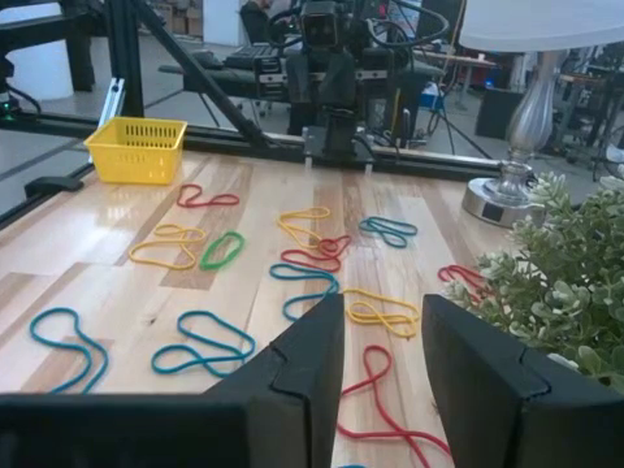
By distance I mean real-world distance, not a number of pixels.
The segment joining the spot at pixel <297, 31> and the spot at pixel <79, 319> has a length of 46.6cm.
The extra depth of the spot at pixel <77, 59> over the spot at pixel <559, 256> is 356.0cm.
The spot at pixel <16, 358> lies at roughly 31.3cm from the camera.
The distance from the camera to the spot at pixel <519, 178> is 60.9cm.
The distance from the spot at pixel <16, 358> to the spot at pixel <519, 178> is 62.1cm.
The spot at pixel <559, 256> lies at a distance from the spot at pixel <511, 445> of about 14.9cm.
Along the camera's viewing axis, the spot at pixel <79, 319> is 35.3cm out.
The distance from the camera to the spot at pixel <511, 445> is 6.0cm.
